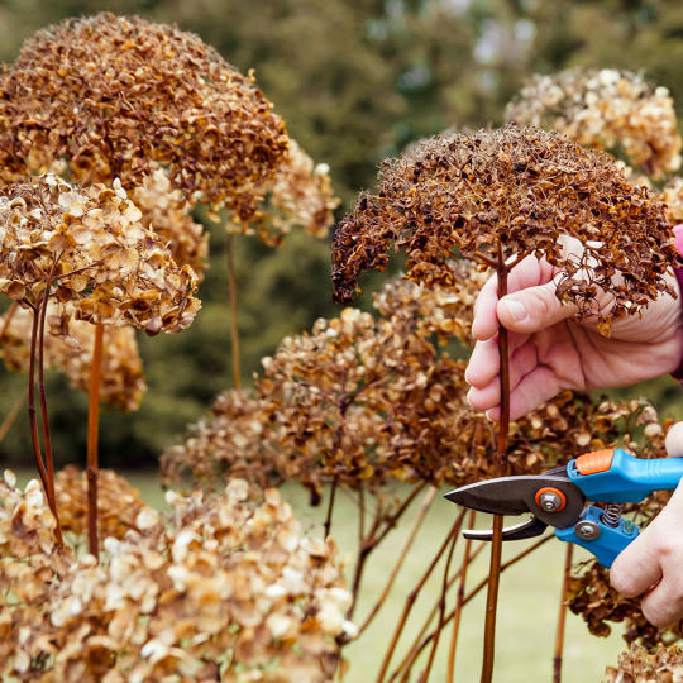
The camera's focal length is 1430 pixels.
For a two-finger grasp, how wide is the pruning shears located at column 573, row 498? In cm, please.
About 5.9 centimetres.
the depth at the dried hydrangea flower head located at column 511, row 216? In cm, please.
About 73.8 centimetres.
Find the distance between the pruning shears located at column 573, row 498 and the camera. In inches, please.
About 33.0 inches.
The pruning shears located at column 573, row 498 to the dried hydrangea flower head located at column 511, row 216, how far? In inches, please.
About 7.5 inches.
